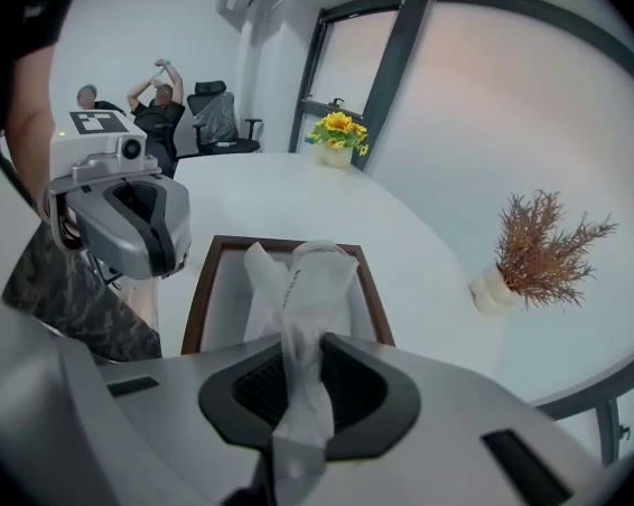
- Quick one: depth of the point at [184, 167] in metres? Leave out the unit.
= 0.381
- Depth reading at the point at [301, 213] in metres? Leave out the unit.
= 0.340
- If you stretched a string from the point at [184, 167] straight to the point at [431, 241], how long would it be in metres? Leave out the unit.
= 0.710
- Straight-line distance, the point at [385, 187] to the point at [199, 226] in metres? Leave out the unit.
= 0.946
- please estimate depth for the point at [407, 187]
Use metres. Leave out the unit.
= 0.790
- How much more remote from the camera is the point at [385, 187] than the point at [199, 226] in metres? Leave out the unit.
= 0.649
- If I'm looking through this camera, how far away is the point at [345, 130] in metres? Leave out the unit.
= 0.460
- quick q: the point at [431, 241] under 0.3 m from the cam? (Y/N)
= N
